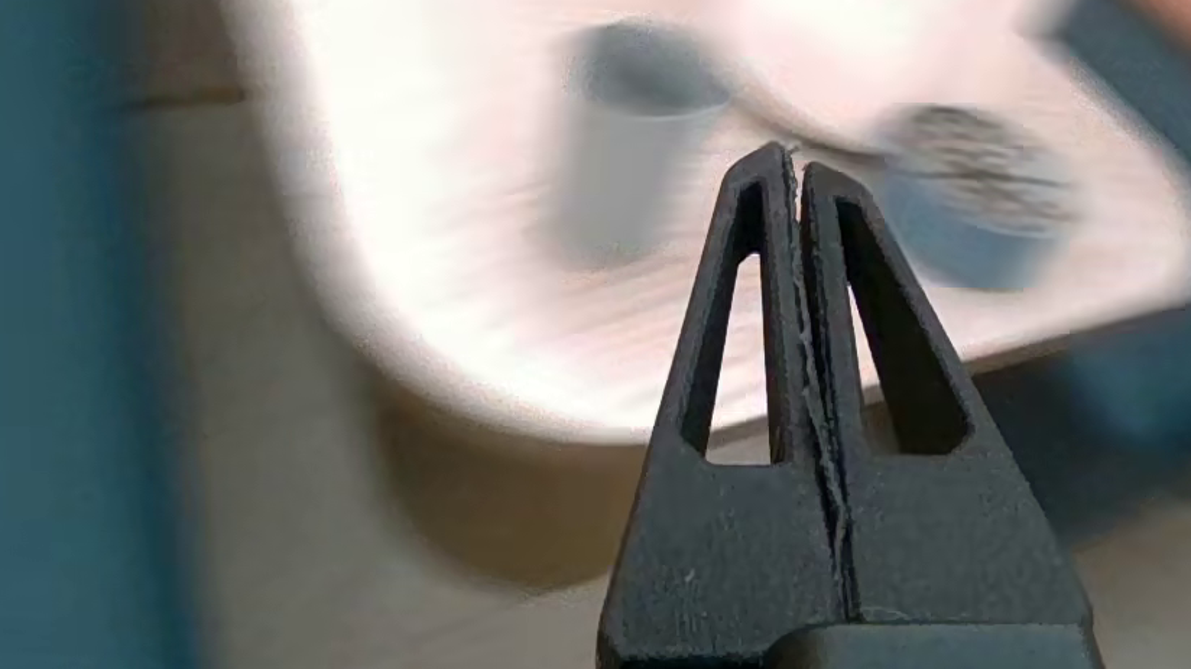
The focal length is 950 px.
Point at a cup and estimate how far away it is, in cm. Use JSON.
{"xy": [619, 117], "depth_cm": 44.5}
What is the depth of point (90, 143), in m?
0.828
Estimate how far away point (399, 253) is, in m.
0.483
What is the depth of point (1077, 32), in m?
1.532
